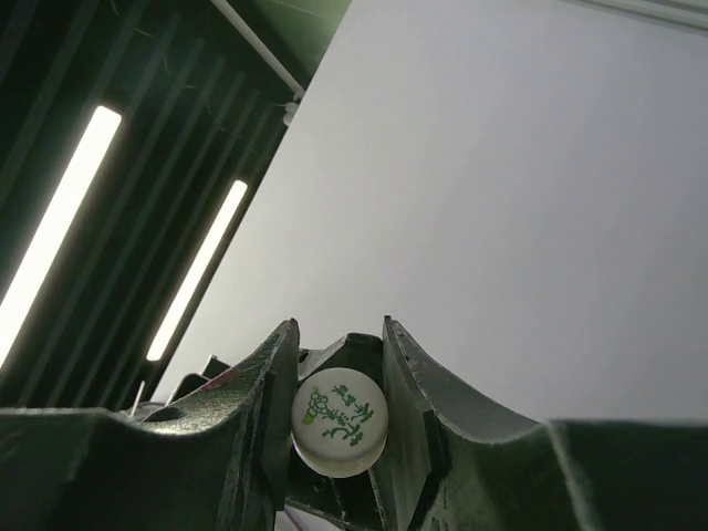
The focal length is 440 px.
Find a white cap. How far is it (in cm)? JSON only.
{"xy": [340, 409], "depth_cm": 11.0}
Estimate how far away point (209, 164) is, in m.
2.02
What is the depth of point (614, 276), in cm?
62.1
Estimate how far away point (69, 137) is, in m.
1.46
